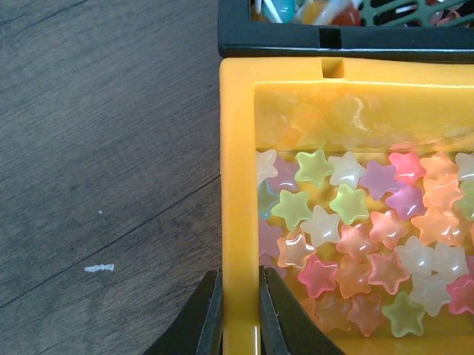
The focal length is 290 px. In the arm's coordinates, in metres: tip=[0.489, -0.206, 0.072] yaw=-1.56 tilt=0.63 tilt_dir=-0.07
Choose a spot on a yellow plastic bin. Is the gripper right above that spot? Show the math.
Yellow plastic bin: pixel (286, 105)
Going straight down, the gripper lands at: (241, 285)
Error right in the picture ≈ 0.016 m
Error up in the picture ≈ 0.060 m
Picture right, in the arm's axes = (cos(yaw), sin(yaw)) = (cos(-1.56), sin(-1.56)) = (0.011, -1.000)
Picture up, in the arm's axes = (-sin(yaw), cos(yaw)) = (1.000, 0.011)
Move = error right · picture right + error up · picture up = 0.016 · (0.011, -1.000) + 0.060 · (1.000, 0.011) = (0.060, -0.015) m
Target = tip + move = (0.489, -0.206) + (0.060, -0.015) = (0.549, -0.221) m
Distance to move = √(0.060² + (-0.015)²) = 0.062 m
Lined up (within 0.02 m)? 0.062 ≥ 0.02, so no
